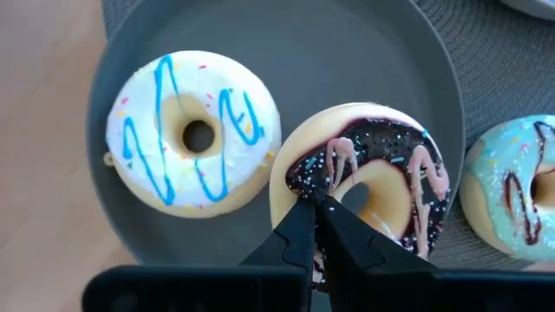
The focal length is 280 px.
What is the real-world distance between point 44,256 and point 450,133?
0.246m

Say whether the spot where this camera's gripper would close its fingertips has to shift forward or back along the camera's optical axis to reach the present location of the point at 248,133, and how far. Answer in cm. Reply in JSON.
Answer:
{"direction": "forward", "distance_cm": 2.3}

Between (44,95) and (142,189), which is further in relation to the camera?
(44,95)

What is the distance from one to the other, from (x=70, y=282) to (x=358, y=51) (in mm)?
217

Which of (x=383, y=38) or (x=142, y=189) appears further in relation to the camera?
(x=383, y=38)

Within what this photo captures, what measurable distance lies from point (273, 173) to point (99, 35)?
13.6cm

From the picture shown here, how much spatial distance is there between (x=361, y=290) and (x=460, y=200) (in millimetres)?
158

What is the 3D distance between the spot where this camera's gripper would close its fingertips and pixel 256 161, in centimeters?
3.6

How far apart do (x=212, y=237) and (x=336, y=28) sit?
0.477 feet

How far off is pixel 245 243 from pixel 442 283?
0.143m

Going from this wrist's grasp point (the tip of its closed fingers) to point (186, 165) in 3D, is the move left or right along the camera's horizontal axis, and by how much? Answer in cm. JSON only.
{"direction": "left", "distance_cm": 5.4}

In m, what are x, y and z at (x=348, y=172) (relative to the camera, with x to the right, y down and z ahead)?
(0.026, 0.005, 0.107)

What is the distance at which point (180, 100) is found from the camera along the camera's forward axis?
0.132 m

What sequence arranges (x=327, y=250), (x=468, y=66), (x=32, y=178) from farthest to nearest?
1. (x=468, y=66)
2. (x=32, y=178)
3. (x=327, y=250)

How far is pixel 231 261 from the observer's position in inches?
6.49

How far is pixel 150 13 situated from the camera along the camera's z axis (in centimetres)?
15.0

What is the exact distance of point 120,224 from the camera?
14.0cm

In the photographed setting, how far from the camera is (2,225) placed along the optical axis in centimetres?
15.5

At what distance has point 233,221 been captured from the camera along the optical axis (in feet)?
0.543

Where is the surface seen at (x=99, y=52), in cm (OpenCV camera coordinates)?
(-10.4, -6.2, 16.0)

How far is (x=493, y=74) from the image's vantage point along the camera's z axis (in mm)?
183

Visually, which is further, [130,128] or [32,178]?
[32,178]

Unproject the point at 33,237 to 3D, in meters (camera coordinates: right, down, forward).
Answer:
(-0.139, 0.045, 0.157)

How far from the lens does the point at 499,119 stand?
0.183m

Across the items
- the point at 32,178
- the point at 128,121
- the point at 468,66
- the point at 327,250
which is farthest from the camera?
the point at 468,66

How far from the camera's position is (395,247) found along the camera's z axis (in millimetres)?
65

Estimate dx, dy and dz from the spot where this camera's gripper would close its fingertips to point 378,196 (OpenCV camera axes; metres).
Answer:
(0.032, -0.003, 0.011)
